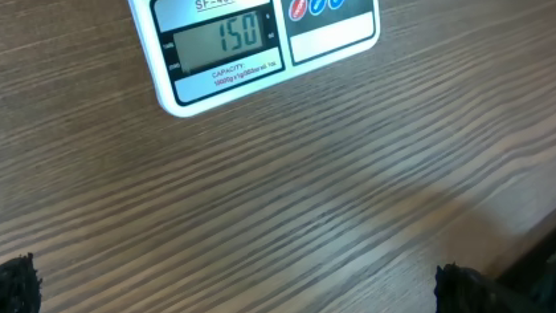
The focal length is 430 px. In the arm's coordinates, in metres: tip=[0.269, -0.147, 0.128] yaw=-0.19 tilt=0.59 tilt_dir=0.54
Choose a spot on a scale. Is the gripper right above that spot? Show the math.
Scale: pixel (254, 5)
Where the gripper would land: (124, 176)
Gap right in the picture ~ 0.063 m
Gap up in the picture ~ 0.089 m
Picture right, in the arm's axes = (cos(yaw), sin(yaw)) = (cos(-0.19), sin(-0.19)) = (0.982, -0.189)
Picture up, in the arm's axes = (-sin(yaw), cos(yaw)) = (0.189, 0.982)
Move = gap right * picture right + gap up * picture up = 0.063 * (0.982, -0.189) + 0.089 * (0.189, 0.982) = (0.079, 0.075) m
Goal = tip + move = (0.269, -0.147) + (0.079, 0.075) = (0.348, -0.072) m
Distance to move = sqrt(0.079**2 + 0.075**2) = 0.109 m
Lined up (within 0.02 m)? 0.109 >= 0.02, so no
